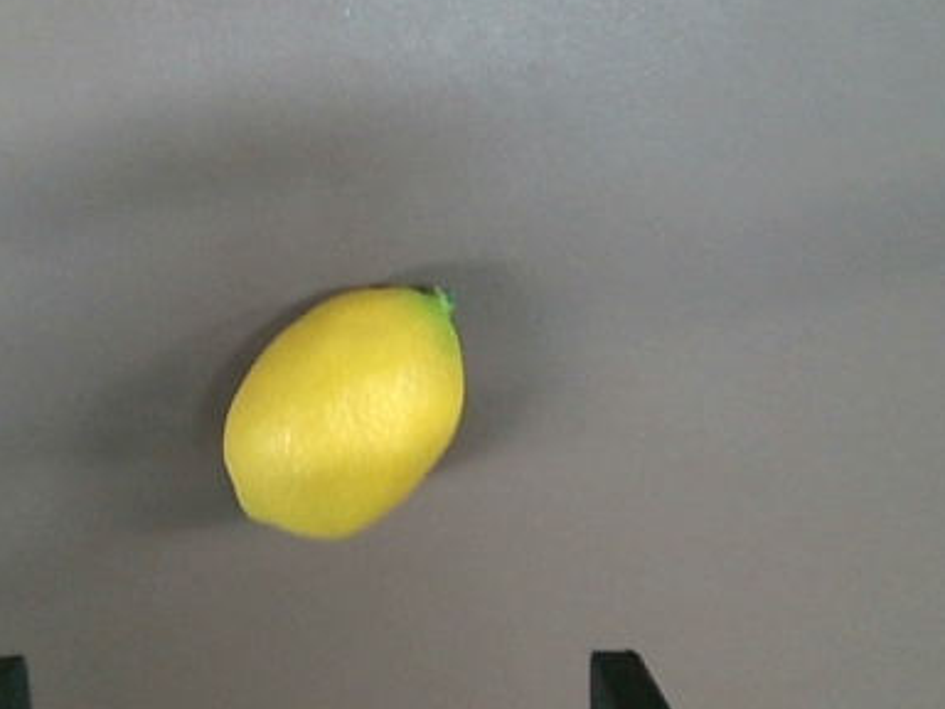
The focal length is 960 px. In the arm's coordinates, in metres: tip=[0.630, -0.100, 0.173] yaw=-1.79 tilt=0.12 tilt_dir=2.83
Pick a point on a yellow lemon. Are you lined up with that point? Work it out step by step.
Yellow lemon: at (345, 412)
Spot straight below the gripper: (338, 428)
Error right in the image: about 0.002 m
Error up in the image: about 0.005 m
Image right, in the arm's axes = (cos(yaw), sin(yaw)) = (cos(-1.79), sin(-1.79)) = (-0.217, -0.976)
Image up, in the arm's axes = (-sin(yaw), cos(yaw)) = (0.976, -0.217)
Move = error right * image right + error up * image up = 0.002 * (-0.217, -0.976) + 0.005 * (0.976, -0.217) = (0.004, -0.003) m
New position = tip + move = (0.630, -0.100) + (0.004, -0.003) = (0.634, -0.103) m
Distance to move = sqrt(0.004^2 + (-0.003)^2) = 0.005 m
Lined up (within 0.02 m)? 0.005 < 0.02, so yes
